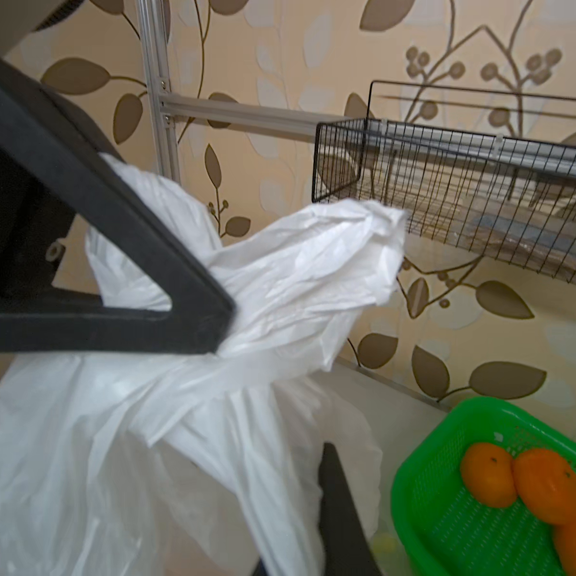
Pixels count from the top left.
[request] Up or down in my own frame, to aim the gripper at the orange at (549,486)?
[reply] Down
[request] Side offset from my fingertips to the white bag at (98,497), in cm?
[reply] Left by 6.0 centimeters
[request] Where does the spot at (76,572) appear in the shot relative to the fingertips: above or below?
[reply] Below
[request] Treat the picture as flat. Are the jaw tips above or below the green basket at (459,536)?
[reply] Above
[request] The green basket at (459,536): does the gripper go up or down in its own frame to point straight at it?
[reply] Down
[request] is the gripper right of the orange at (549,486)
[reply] No
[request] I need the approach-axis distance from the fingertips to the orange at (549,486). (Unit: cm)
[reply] 18.2 centimeters
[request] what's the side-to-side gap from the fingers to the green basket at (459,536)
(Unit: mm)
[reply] Right by 185 millimeters
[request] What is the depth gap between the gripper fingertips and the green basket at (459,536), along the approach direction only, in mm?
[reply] 170 millimeters
